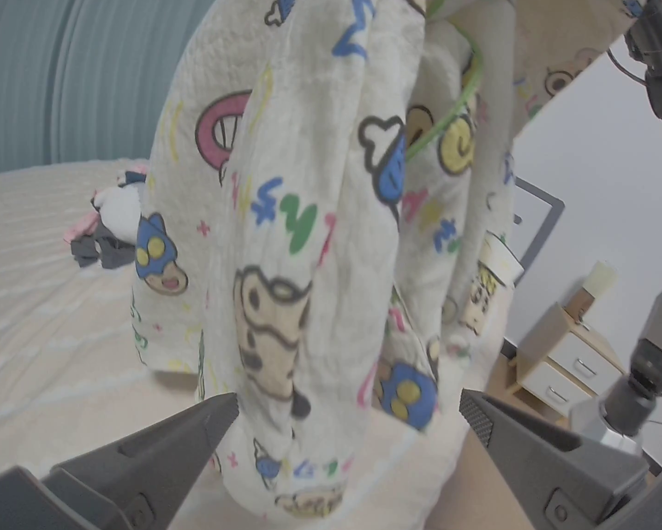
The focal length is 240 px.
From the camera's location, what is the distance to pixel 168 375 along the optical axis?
23.5 cm

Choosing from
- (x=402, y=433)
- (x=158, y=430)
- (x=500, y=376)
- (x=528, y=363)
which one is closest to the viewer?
(x=158, y=430)

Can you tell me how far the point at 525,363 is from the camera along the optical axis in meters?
0.87

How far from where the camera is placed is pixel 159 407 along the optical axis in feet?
0.65

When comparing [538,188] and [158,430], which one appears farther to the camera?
[538,188]

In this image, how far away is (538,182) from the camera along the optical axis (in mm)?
855

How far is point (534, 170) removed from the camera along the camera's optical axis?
854 millimetres

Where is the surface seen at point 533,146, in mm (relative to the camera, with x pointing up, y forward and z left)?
(579, 837, -939)

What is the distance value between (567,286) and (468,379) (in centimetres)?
102.6

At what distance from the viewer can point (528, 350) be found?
91.5 centimetres

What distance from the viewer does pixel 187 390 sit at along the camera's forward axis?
228 millimetres

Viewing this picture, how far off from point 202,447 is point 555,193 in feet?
4.49

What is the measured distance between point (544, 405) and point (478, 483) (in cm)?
69.1

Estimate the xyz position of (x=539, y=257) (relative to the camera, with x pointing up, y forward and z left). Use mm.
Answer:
(50, 916, -1007)

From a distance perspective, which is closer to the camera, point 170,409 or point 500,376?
point 170,409

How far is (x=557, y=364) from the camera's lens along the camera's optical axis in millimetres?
722

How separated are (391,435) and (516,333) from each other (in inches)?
48.97

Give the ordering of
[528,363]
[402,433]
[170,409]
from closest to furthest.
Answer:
[170,409] → [402,433] → [528,363]

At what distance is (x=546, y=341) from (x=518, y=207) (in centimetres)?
64.7

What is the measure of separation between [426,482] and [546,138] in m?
1.37

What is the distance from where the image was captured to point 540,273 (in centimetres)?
92.3

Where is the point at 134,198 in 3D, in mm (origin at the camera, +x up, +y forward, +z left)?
(126, 369, 365)
